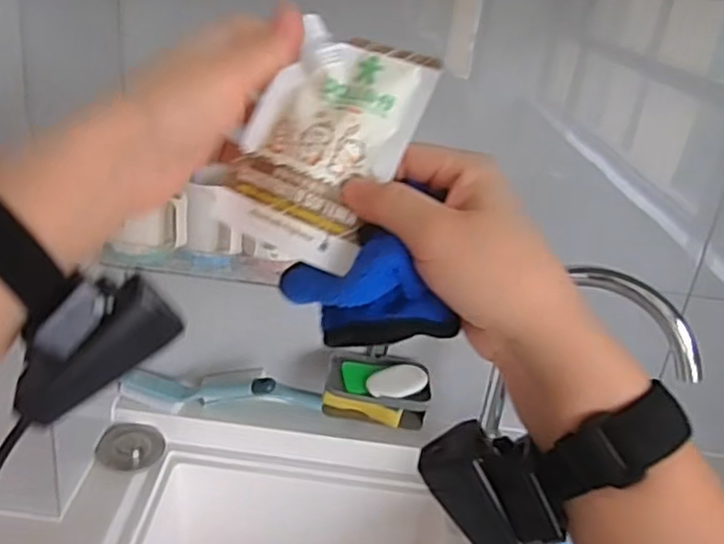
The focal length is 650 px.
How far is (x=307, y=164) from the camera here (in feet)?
1.042

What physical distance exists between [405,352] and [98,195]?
0.697 m

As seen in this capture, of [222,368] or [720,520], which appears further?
[222,368]

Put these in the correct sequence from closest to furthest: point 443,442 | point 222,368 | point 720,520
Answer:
point 720,520 → point 443,442 → point 222,368

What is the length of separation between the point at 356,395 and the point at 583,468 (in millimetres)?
602

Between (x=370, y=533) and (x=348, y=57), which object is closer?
(x=348, y=57)

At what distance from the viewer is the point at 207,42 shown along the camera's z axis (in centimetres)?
28.2

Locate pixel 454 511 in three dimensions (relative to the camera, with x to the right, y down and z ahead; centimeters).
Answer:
(3.9, 10.4, 29.9)

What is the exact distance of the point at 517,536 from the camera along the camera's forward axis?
28.7 cm

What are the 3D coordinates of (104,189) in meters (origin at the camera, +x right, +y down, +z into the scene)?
(-0.106, -0.034, 0.258)

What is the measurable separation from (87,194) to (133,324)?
5.6 cm

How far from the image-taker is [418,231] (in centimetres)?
29.0

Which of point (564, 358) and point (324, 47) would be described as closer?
point (564, 358)

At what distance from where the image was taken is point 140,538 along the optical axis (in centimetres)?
79.7

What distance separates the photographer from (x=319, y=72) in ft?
1.073

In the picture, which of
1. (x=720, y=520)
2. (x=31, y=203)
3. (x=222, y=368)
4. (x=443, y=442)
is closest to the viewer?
(x=31, y=203)

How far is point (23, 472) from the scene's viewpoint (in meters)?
0.731

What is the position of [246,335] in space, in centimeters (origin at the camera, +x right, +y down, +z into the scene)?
(-17.4, 9.2, 96.5)

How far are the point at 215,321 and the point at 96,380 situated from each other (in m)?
0.717

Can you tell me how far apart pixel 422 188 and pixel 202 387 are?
28.08 inches

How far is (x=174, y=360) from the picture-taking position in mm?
954

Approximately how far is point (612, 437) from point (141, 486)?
73.2 cm

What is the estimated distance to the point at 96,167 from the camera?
0.251 metres
